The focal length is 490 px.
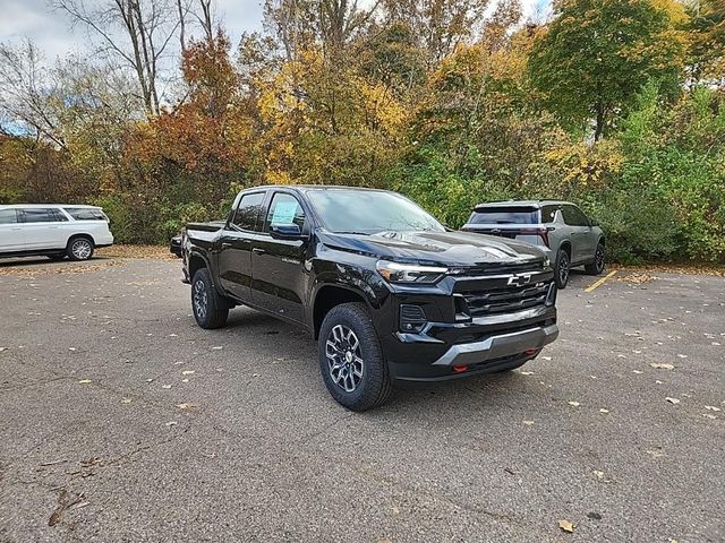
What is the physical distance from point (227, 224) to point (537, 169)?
9.88m

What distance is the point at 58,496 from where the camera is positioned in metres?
2.59

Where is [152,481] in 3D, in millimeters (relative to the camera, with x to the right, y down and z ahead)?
(-1180, 1180, 2729)

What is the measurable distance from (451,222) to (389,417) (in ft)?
32.8

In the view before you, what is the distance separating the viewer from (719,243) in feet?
36.9

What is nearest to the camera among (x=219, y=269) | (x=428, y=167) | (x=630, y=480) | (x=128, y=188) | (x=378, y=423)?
(x=630, y=480)

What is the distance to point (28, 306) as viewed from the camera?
302 inches

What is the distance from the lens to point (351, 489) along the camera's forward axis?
2.66 meters

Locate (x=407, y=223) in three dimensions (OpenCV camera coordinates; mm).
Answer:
(427, -459, 4637)

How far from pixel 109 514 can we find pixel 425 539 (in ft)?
5.16

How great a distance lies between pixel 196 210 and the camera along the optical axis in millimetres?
17672

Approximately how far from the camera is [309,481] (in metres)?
2.73

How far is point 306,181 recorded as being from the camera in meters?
15.0

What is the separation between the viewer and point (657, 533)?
7.53 ft

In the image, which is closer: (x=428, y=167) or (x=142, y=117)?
(x=428, y=167)

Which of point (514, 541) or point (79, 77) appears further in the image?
point (79, 77)

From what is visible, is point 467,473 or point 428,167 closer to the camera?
point 467,473

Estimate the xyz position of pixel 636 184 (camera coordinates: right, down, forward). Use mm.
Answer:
(6831, -2164, 12133)

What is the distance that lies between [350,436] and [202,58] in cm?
1799

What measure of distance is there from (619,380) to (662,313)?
11.4 ft

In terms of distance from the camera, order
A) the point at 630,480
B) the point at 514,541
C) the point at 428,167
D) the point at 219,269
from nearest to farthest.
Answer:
the point at 514,541 → the point at 630,480 → the point at 219,269 → the point at 428,167

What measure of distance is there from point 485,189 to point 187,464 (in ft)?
37.6

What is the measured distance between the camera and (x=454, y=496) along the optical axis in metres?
2.60
